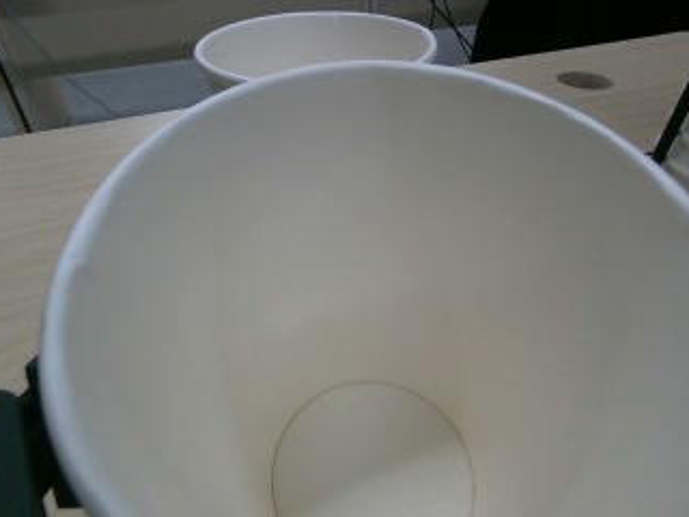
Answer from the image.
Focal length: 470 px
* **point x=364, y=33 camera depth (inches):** 7.7
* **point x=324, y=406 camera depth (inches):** 6.0
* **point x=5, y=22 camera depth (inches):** 53.3
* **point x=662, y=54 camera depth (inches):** 19.9
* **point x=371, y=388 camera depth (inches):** 5.9
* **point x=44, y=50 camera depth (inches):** 56.1
